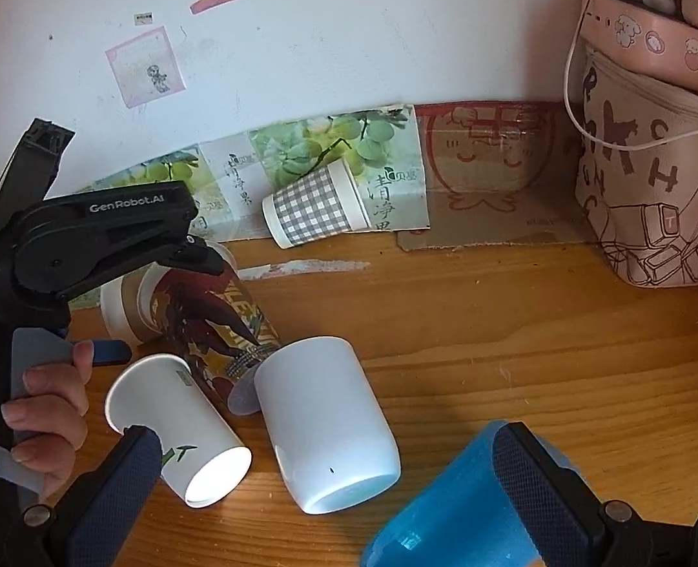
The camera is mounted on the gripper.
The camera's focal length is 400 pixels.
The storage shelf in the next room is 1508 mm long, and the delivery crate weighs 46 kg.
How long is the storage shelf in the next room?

The storage shelf is 1508 mm long.

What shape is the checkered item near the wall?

It is a tapered cylinder, wider at one end than the other.

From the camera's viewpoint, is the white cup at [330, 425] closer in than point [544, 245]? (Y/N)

Y.

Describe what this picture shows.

Several cups lie on their sides on a wooden surface, with a hand holding a black gripper device at the left and a patterned bag at the back right.

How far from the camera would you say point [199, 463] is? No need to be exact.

19 cm.

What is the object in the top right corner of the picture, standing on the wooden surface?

A light pink bag with letters and drawings on it

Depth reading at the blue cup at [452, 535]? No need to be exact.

14 cm.

